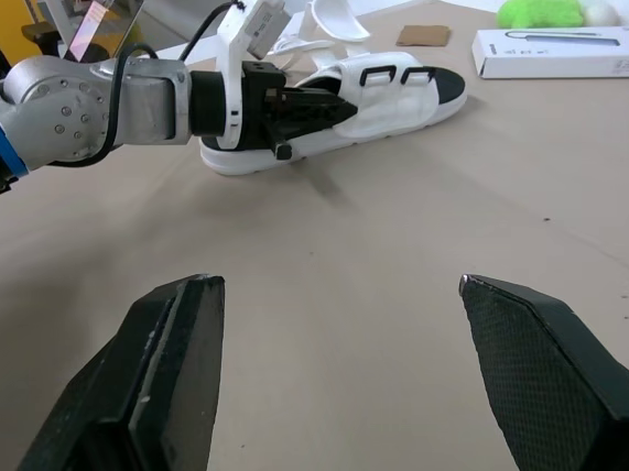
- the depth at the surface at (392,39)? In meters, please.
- About 0.634 m.
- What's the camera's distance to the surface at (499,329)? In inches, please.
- About 3.4 in.
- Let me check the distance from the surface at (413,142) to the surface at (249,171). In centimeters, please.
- About 14.4 cm.
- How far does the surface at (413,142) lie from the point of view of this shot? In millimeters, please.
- About 381 mm.
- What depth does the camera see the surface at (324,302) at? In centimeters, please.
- About 24.4 cm.
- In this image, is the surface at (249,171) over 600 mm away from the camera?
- No.
